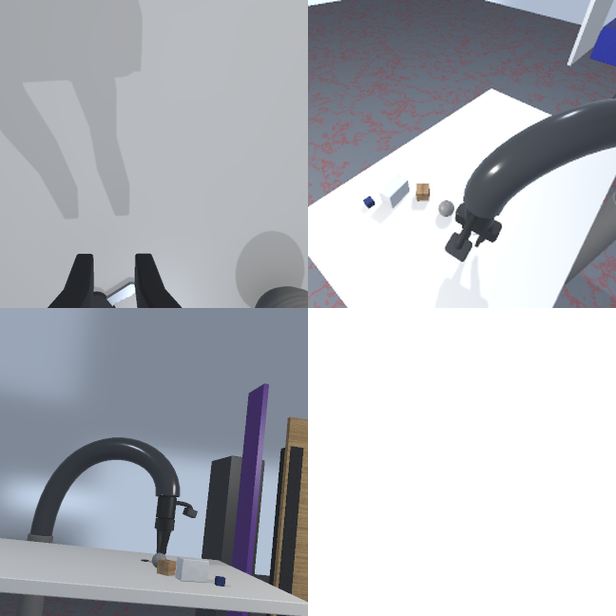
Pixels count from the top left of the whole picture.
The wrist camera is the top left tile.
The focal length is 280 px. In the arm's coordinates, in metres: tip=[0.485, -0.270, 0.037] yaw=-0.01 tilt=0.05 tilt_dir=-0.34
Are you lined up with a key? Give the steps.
Key: pixel (107, 305)
Where the gripper would land: (111, 243)
Gap right in the picture ≈ -0.003 m
Gap up in the picture ≈ -0.040 m
Picture right, in the arm's axes = (cos(yaw), sin(yaw)) = (cos(-0.01), sin(-0.01)) = (1.000, -0.010)
Picture up, in the arm's axes = (-sin(yaw), cos(yaw)) = (0.010, 1.000)
Move = gap right × picture right + gap up × picture up = -0.003 × (1.000, -0.010) + (-0.040) × (0.010, 1.000) = (-0.003, -0.040) m
Goal = tip + move = (0.485, -0.270) + (-0.003, -0.040) = (0.482, -0.310) m
Distance to move = √((-0.003)² + (-0.040)²) = 0.040 m
Lined up (within 0.02 m)? 0.040 ≥ 0.02, so no
